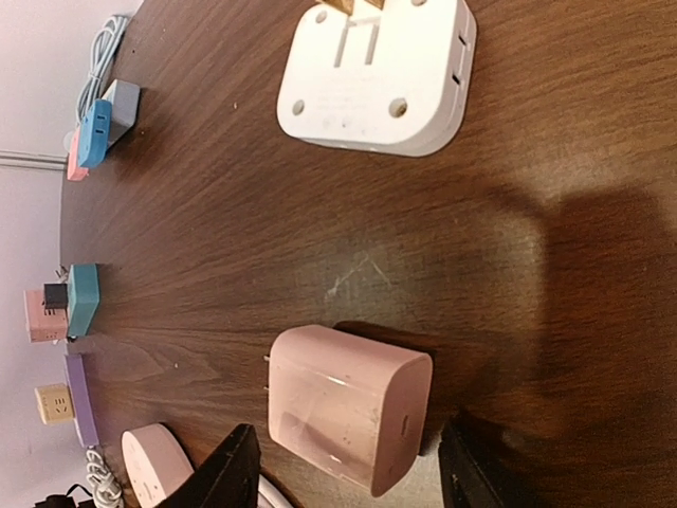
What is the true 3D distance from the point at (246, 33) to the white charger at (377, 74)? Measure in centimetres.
about 11.7 centimetres

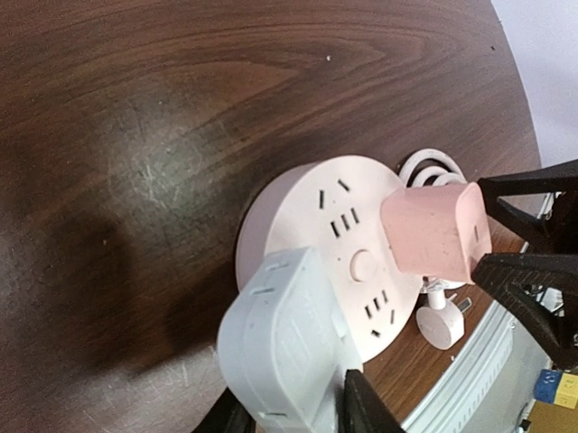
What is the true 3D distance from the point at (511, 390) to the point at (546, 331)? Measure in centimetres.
about 43.8 centimetres

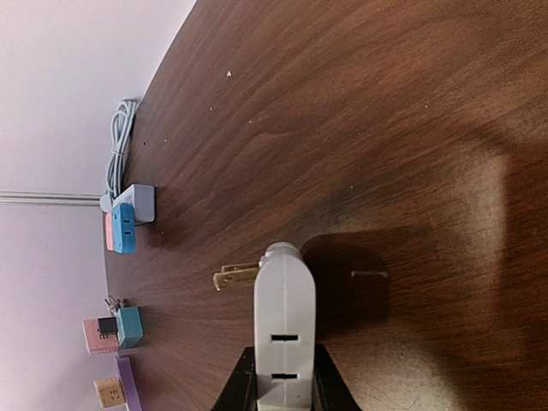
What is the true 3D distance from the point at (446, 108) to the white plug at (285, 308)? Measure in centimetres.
about 8.3 centimetres

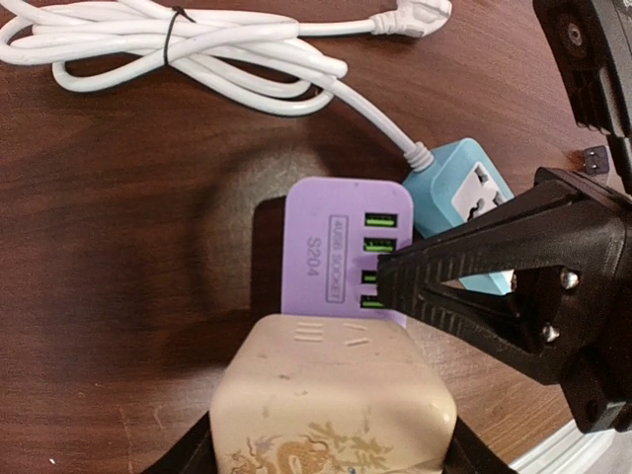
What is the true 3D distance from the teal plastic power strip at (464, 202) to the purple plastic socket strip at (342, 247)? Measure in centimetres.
about 7.6 centimetres

